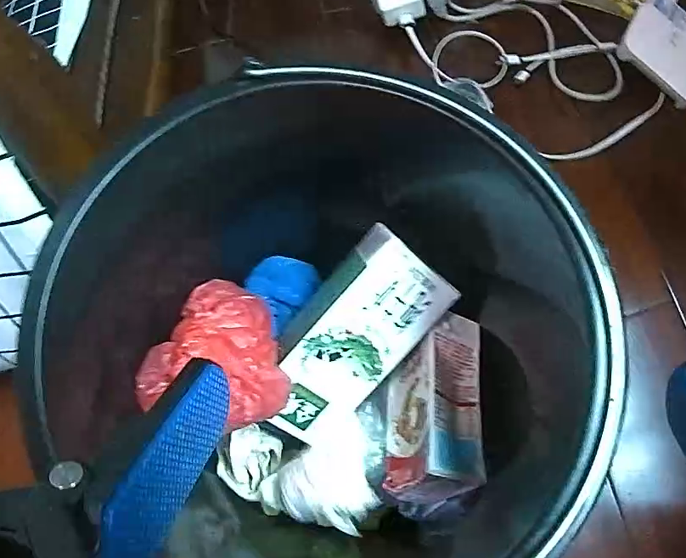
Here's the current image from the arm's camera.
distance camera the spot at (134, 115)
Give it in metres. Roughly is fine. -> 0.43 metres.
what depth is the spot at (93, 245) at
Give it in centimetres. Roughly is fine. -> 22 centimetres.
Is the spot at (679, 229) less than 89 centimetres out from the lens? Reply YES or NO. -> YES.
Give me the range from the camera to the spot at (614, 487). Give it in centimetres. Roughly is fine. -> 36 centimetres.
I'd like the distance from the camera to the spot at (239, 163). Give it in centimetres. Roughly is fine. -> 26 centimetres.
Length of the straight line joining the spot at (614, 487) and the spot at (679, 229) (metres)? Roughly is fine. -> 0.25 metres.
